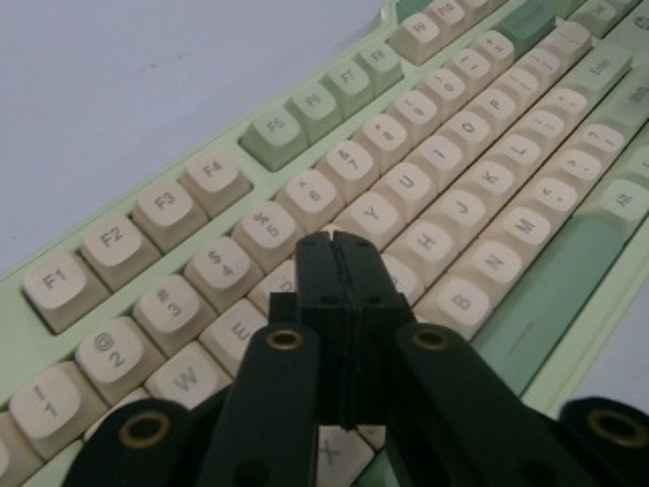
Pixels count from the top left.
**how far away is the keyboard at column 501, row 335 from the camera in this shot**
Approximately 12.9 centimeters

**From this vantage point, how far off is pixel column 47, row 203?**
Approximately 17.4 centimeters

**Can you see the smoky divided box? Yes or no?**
No

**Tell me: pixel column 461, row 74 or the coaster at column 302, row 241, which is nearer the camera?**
I can't answer that: there isn't a coaster in the photo.

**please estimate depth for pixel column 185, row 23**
Approximately 24.5 centimeters

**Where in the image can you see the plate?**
I'd need a view that shows the plate, and this one doesn't.

